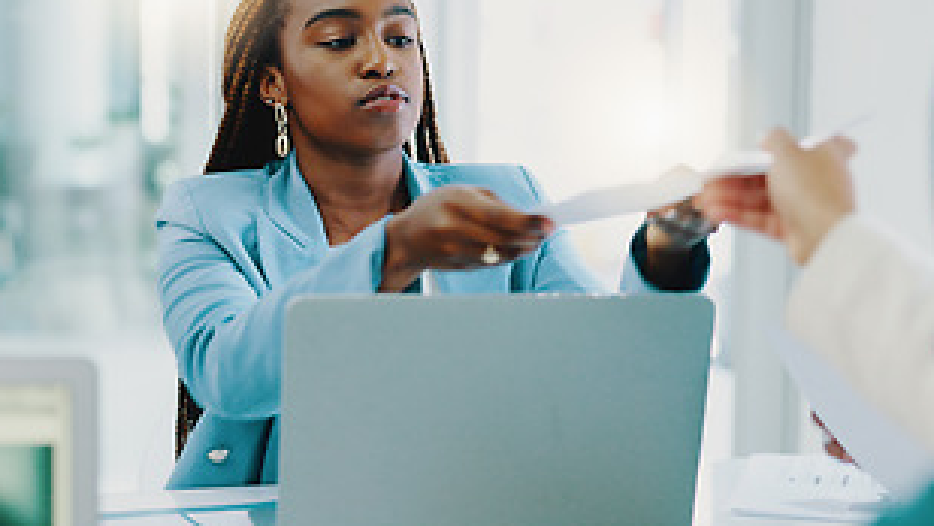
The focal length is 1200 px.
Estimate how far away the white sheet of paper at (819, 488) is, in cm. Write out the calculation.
Edges: (732, 490), (890, 500)
Real span ≈ 17.2 cm
Span in pixels = √((890 - 732)² + (500 - 490)²) = 158 px
Distance from the camera = focal length · real span / span in pixels = 1200 · 17.2 / 158 = 130.6 cm
